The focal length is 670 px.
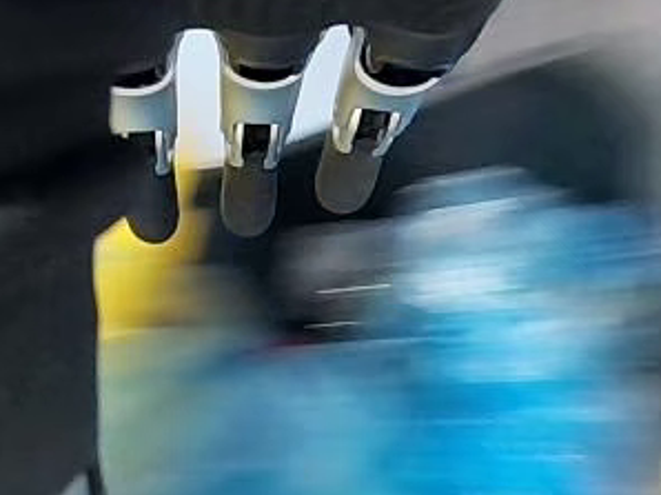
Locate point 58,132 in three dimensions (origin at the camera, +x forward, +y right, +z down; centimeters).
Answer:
(5.1, -2.2, -0.9)

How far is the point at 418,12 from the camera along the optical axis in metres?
0.090

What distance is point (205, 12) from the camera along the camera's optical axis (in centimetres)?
8.3

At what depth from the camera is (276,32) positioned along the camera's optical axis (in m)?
0.090

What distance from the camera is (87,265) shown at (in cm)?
5.7

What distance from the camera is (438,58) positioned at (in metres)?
0.117

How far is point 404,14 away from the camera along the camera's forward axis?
9.0 cm

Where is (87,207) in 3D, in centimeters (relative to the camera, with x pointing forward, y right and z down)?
(5.4, -2.1, -0.3)

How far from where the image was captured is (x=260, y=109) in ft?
0.488

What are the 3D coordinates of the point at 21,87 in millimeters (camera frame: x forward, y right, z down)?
(47, -23, -12)

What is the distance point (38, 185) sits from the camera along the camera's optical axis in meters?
0.050

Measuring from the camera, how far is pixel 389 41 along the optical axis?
0.382 feet
